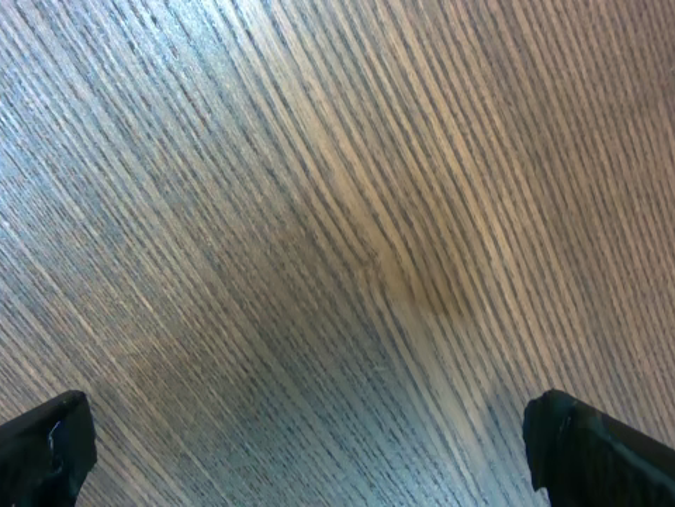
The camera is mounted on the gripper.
Is pixel column 391, row 442 further away from the camera than pixel column 141, row 73? True or false? True
What is the distance between the camera and pixel column 197, row 68? (Unit: cm) Just the number. 9.6
Let me know the depth of pixel column 547, row 458. (Unit: cm) Just the number. 9.3
I need the actual distance from pixel column 153, row 123 to pixel column 547, row 458, not the on-screen one. (Unit: cm) Just the number. 10.8
What distance is pixel column 625, row 52 from the camera at? (Unit: cm) Just the number. 10.8
What's the range from the camera to pixel column 121, row 189? (Unit: cm) Just the number. 9.8
What's the depth of pixel column 153, row 123 in this frame? (Unit: cm) Just the number. 9.7
